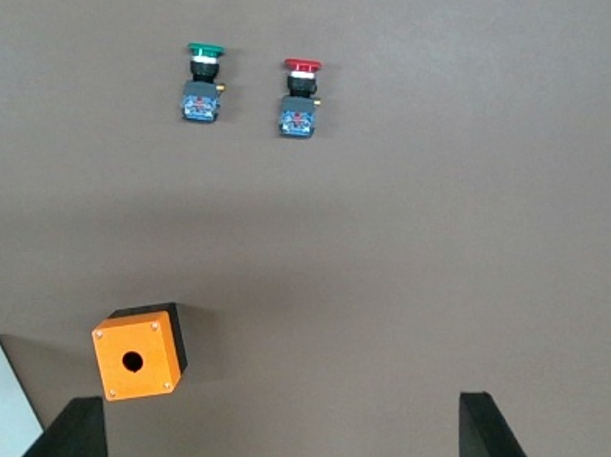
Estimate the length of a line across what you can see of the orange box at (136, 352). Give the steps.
Actual span ≈ 8.6 cm
Edges: (97, 359), (181, 345)
Apparent span = √((181 - 97)² + (359 - 345)²) = 85 px
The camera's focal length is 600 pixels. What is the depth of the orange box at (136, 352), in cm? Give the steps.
Depth = focal length × actual span / apparent span = 600 × 8.6 / 85 = 60.7 cm
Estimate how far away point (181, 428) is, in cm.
69.3
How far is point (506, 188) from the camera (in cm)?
64.8
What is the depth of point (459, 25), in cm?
62.6
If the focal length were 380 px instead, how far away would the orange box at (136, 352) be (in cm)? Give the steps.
Depth = focal length × actual span / apparent span = 380 × 8.6 / 85 = 38.4 cm
